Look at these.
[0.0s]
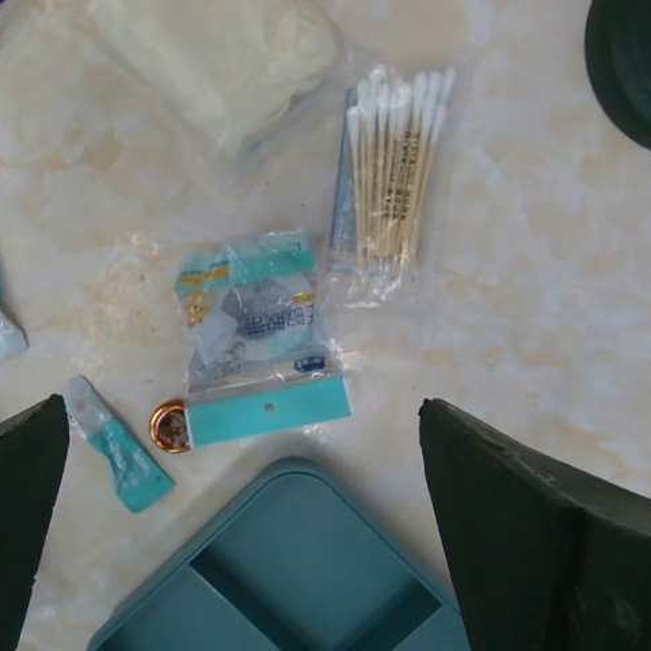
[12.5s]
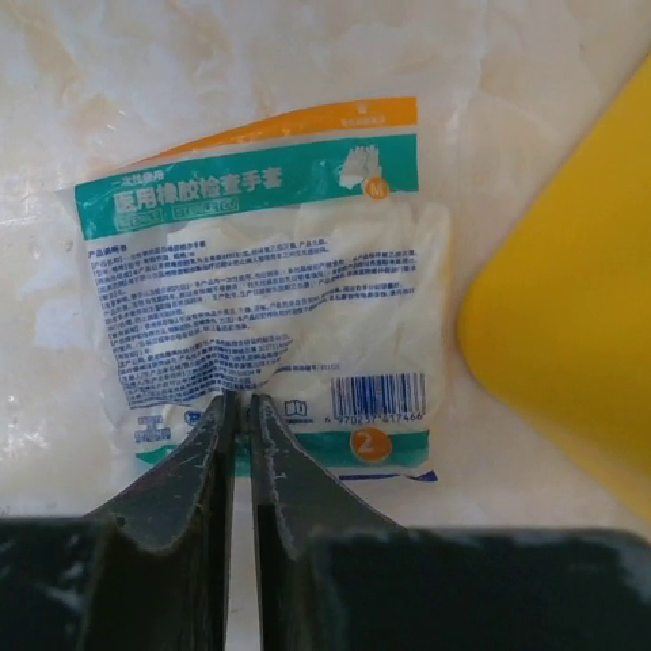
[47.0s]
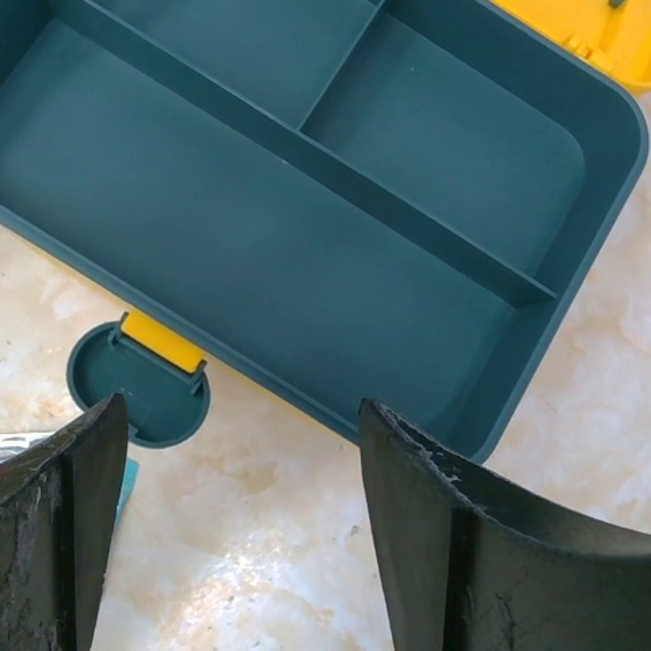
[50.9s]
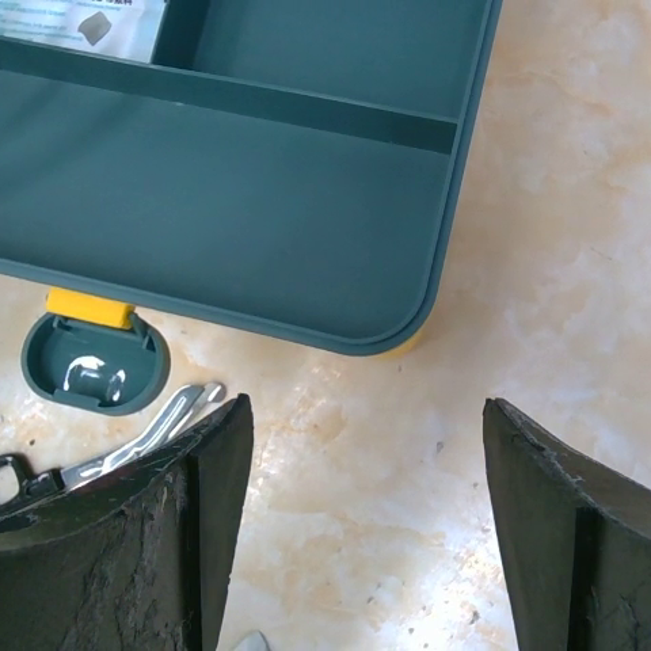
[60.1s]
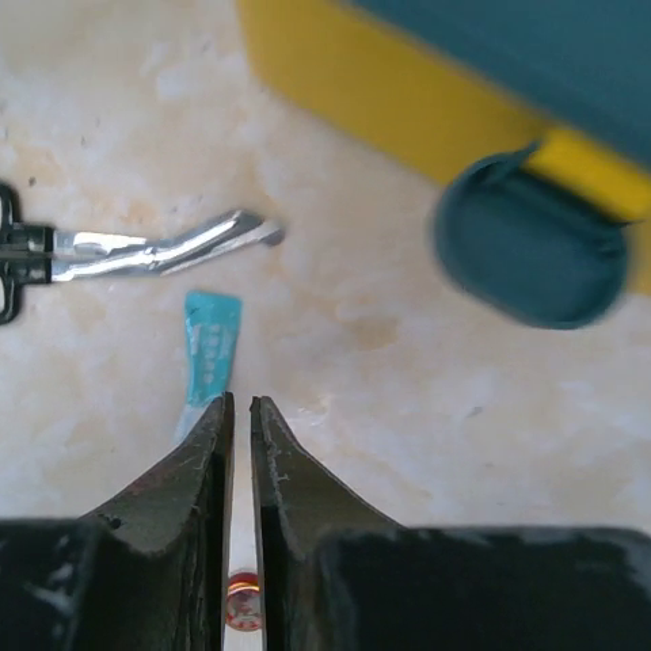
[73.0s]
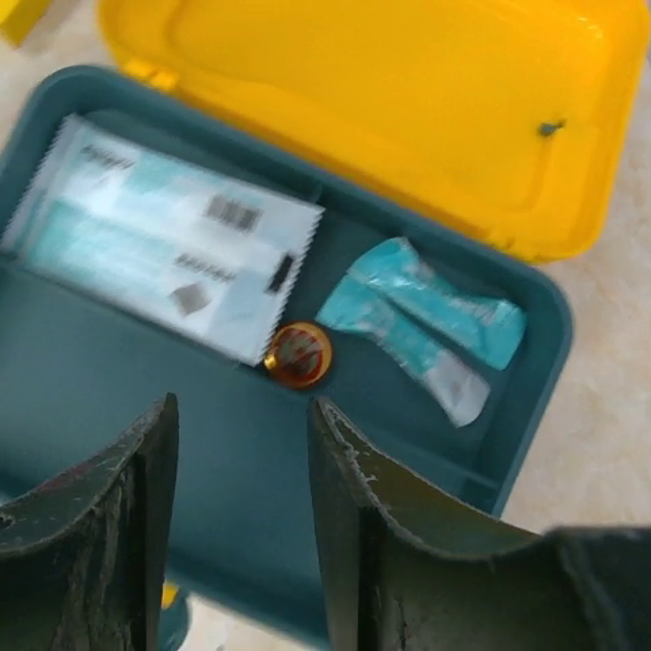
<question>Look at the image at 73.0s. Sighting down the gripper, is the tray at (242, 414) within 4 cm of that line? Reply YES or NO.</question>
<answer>NO.</answer>
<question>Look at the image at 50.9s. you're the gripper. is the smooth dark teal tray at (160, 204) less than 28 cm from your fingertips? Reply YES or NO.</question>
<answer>YES.</answer>
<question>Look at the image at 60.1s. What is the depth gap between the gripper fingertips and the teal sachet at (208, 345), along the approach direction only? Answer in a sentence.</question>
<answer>Measured along the approach axis, the fingertips are short of the teal sachet at (208, 345) by 7.9 cm.</answer>
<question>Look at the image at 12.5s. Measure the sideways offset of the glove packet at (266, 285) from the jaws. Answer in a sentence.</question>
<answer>In the left-right direction, the glove packet at (266, 285) is displaced from the claw by 0.6 cm right.</answer>
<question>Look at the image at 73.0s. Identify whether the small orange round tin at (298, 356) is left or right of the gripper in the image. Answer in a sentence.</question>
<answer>Relative to my fingers, the small orange round tin at (298, 356) is on my right.</answer>
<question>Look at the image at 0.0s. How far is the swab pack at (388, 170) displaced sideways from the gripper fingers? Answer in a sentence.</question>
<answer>Laterally, the swab pack at (388, 170) lies away from the gripper tips by 6.5 cm right.</answer>
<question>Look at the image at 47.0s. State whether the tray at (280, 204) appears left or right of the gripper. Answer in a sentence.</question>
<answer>The side of the gripper that the tray at (280, 204) is on is the right.</answer>
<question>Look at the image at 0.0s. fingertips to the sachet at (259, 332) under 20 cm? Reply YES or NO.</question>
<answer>YES.</answer>
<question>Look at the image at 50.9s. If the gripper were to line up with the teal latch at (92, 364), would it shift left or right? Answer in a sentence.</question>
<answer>With the gripper as reference, the teal latch at (92, 364) sits to the left.</answer>
